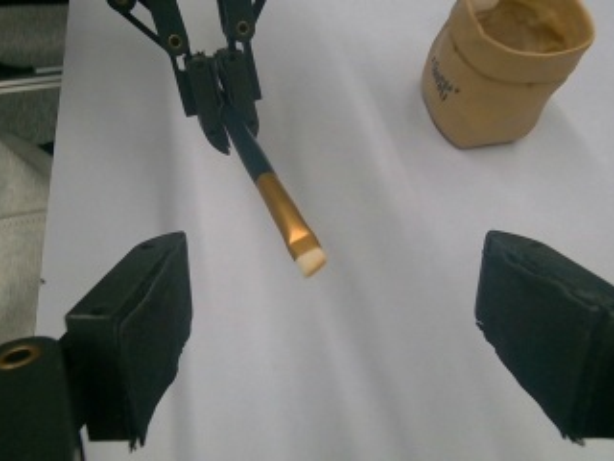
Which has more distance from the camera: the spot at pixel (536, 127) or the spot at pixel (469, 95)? the spot at pixel (536, 127)
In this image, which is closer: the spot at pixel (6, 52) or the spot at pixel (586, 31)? the spot at pixel (586, 31)
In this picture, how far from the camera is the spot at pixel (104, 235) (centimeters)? 23.6 cm
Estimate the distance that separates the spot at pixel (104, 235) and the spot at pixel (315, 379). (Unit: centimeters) 14.3 cm
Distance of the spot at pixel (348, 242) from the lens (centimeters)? 24.2 cm
